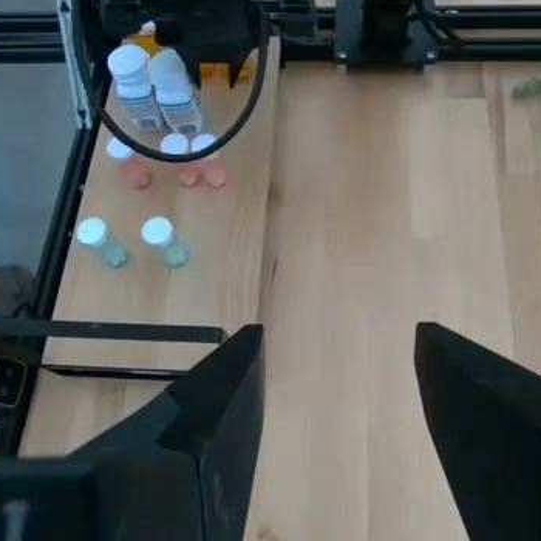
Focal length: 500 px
<question>In the camera's view, shifting the gripper which way, right or left, would widen the sideways gap to the small pale medicine bottle at pixel [95, 238]?
a. right
b. left</question>
<answer>a</answer>
<question>To approach the small pale medicine bottle at pixel [95, 238] from its side facing away from the gripper, should you come in from the left or right, in the camera's view?
a. right
b. left</question>
<answer>b</answer>
